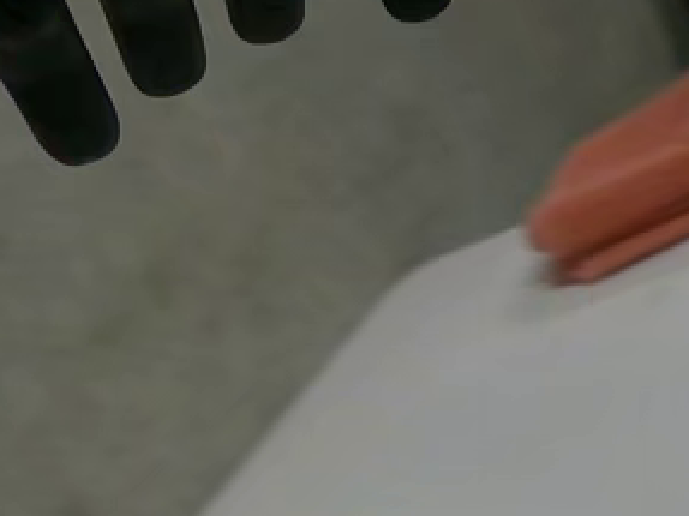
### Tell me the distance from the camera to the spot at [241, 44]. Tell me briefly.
Maybe 94.8 cm.

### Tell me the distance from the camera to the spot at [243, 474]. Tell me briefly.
Maybe 78.1 cm.

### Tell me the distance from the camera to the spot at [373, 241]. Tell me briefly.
Maybe 99.4 cm.

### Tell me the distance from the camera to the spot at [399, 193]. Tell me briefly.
Maybe 104.3 cm.

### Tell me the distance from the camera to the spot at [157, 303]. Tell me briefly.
Maybe 79.9 cm.

